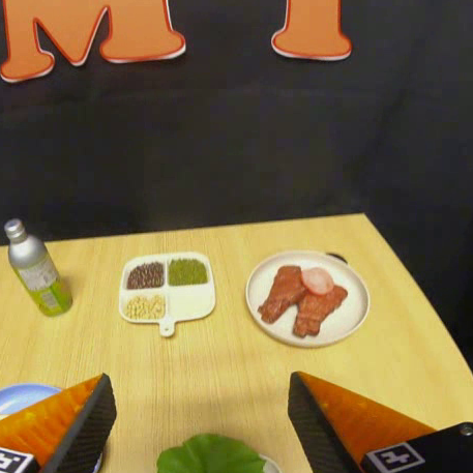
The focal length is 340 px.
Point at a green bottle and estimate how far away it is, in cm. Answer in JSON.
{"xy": [30, 259], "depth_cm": 44.6}
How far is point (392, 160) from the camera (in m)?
0.57
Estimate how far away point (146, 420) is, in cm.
37.1
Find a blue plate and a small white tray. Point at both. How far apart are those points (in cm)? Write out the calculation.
Blue plate: at (11, 398), depth ≈ 36.9 cm
Small white tray: at (190, 300), depth ≈ 53.1 cm
Difference across the image ≈ 28.4 cm
Depth difference = 53.1 - 36.9 = 16.2 cm
Distance = √(difference across the image² + depth difference²) = √(28.4² + 16.2²) = 32.7 cm
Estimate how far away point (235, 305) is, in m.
0.53
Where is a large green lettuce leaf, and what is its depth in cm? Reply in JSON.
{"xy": [209, 469], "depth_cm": 29.9}
